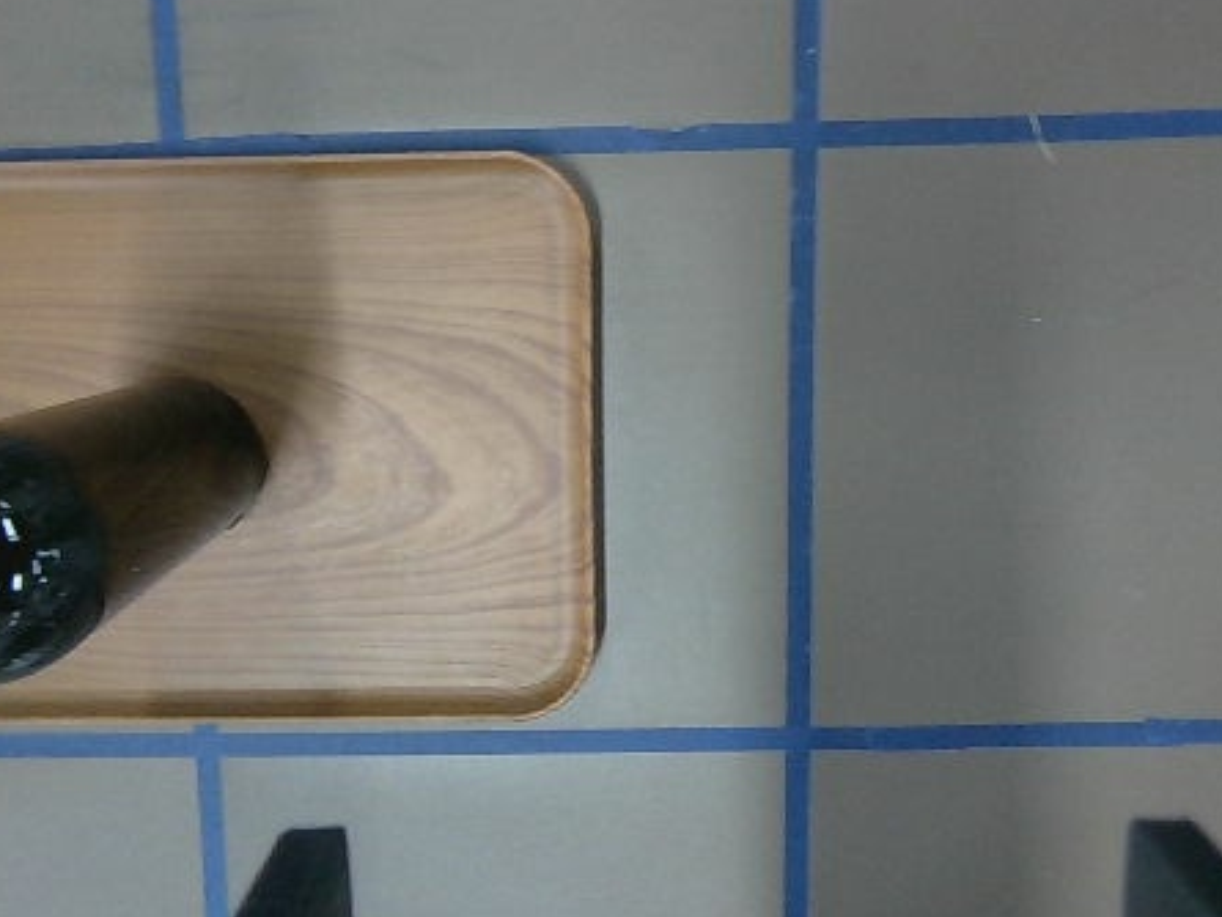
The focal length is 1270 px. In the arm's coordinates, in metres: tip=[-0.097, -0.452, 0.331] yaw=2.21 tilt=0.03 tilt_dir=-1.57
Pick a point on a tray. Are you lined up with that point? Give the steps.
Tray: pixel (394, 306)
Going straight down, the gripper lands at: (693, 465)
Gap right in the picture ≈ -0.115 m
Gap up in the picture ≈ 0.065 m
Picture right, in the arm's axes = (cos(yaw), sin(yaw)) = (cos(2.21), sin(2.21)) = (-0.597, 0.803)
Picture up, in the arm's axes = (-sin(yaw), cos(yaw)) = (-0.803, -0.597)
Move = gap right × picture right + gap up × picture up = -0.115 × (-0.597, 0.803) + 0.065 × (-0.803, -0.597) = (0.016, -0.131) m
New position = tip + move = (-0.097, -0.452) + (0.016, -0.131) = (-0.081, -0.583) m
Length of the move = √(0.016² + (-0.131)²) = 0.132 m
Lined up (within 0.02 m)? 0.132 ≥ 0.02, so no
